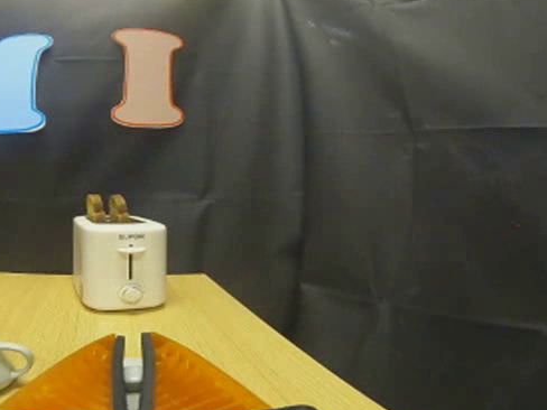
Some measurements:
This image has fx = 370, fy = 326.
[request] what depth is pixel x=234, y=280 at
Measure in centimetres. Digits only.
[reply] 73.7
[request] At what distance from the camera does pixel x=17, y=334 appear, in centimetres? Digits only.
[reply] 32.0
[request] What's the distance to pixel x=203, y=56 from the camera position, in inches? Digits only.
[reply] 30.2
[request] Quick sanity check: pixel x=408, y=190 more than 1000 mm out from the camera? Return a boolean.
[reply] false
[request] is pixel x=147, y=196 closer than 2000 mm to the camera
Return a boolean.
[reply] true
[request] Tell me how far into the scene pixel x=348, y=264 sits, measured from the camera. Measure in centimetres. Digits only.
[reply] 62.4
